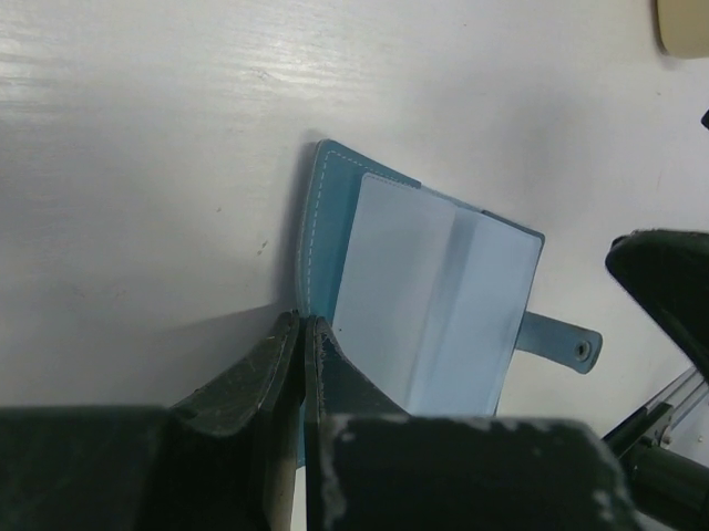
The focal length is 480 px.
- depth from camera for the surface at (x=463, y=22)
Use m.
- The depth is 0.192 metres.
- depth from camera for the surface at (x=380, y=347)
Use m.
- The depth is 0.190 metres.
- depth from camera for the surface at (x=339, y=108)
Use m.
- The depth is 0.159 metres.
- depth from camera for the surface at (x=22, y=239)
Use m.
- The depth is 0.104 metres.
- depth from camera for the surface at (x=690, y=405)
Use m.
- The depth is 0.605 metres.
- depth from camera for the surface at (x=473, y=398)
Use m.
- The depth is 0.243 metres.
